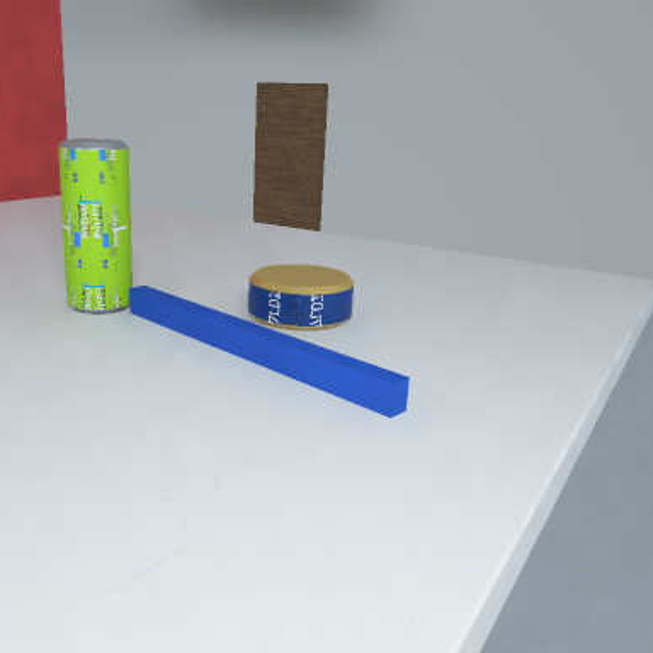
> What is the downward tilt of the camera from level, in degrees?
about 18 degrees
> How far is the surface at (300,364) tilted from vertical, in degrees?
about 0 degrees
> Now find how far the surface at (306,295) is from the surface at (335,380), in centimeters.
about 12.1 cm
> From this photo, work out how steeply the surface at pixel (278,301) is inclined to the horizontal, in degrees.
about 90 degrees
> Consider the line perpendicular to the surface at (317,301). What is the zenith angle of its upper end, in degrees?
about 88 degrees
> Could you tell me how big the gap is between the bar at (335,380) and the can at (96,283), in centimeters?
about 0.5 cm
